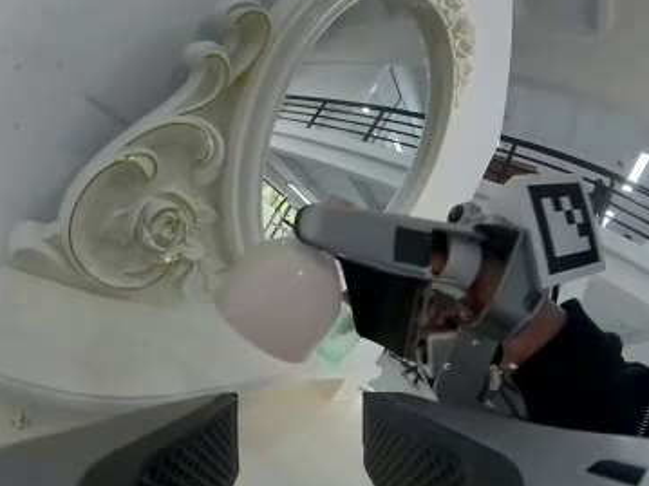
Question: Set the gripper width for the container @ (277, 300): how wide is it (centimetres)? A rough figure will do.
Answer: 7 centimetres

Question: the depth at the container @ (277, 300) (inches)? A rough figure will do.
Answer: 6 inches

